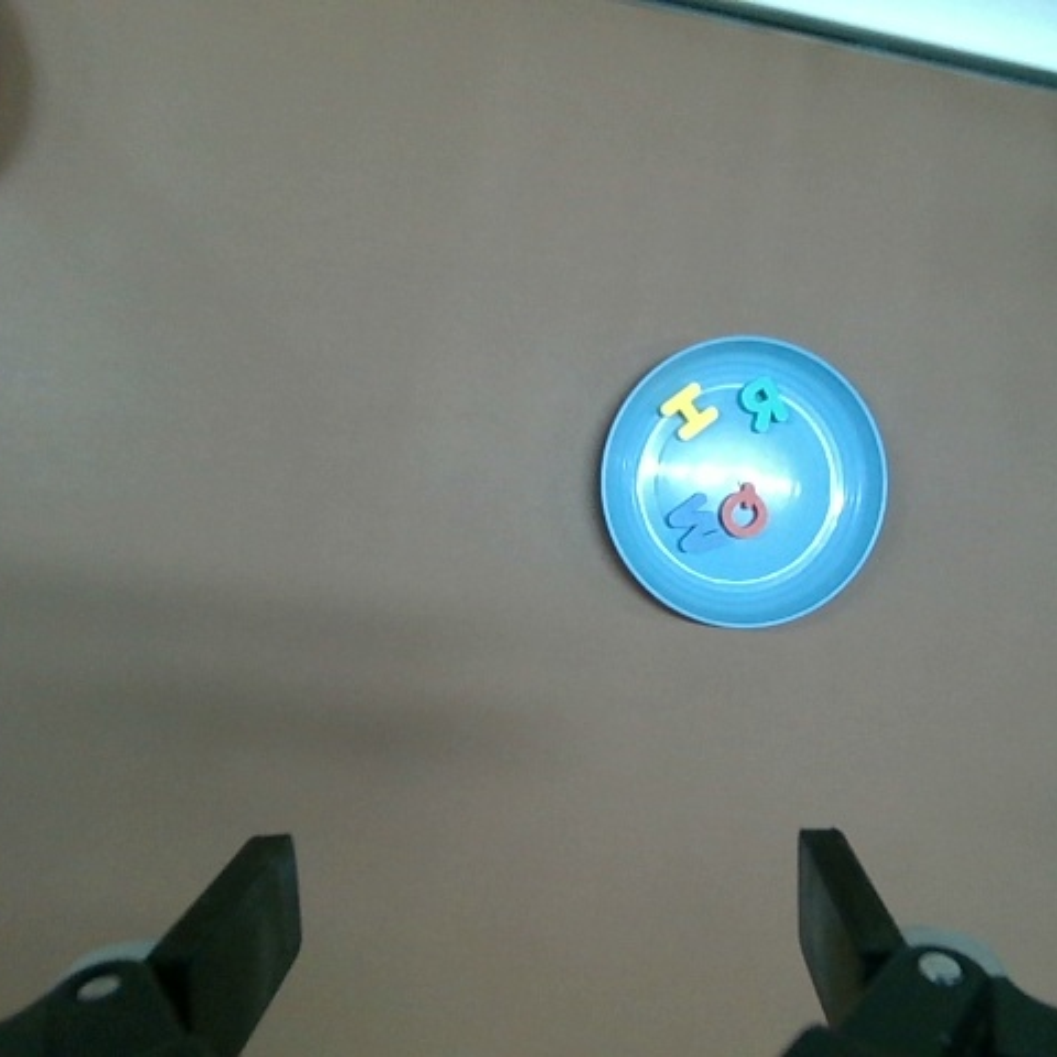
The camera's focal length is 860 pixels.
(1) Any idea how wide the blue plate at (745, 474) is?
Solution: 19.5 centimetres
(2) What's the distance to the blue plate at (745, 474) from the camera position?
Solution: 59.3 centimetres
